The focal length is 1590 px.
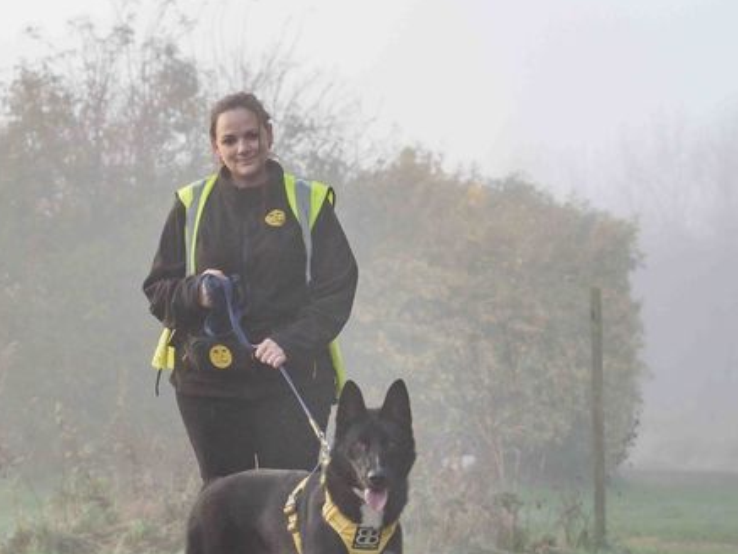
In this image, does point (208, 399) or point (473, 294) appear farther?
point (473, 294)

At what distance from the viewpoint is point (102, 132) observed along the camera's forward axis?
21343 millimetres

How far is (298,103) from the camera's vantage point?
2073 cm

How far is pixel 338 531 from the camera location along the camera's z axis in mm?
4598

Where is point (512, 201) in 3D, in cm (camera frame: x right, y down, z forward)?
(215, -113, 2409)

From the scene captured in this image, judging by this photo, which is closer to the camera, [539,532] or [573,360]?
[539,532]

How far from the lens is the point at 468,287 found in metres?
22.0

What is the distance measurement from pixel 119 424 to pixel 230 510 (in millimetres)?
10514

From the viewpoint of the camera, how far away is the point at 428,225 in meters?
22.7

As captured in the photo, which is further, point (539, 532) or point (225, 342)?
point (539, 532)

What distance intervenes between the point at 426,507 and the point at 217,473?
28.2 ft

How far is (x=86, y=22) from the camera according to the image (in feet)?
70.7

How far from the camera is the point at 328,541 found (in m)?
4.61

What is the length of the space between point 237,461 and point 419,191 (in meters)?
17.7

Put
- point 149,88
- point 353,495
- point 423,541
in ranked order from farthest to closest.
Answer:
point 149,88, point 423,541, point 353,495

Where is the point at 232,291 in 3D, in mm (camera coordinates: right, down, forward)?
(-437, 46, 5077)

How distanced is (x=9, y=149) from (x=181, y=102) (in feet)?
7.91

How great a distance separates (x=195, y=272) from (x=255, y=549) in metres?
0.92

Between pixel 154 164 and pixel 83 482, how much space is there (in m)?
8.69

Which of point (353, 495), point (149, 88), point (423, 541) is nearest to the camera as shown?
point (353, 495)

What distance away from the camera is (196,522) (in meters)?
4.97

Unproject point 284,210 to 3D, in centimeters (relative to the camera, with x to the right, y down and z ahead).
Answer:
(-27, -22, 518)

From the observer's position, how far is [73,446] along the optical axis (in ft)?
59.4
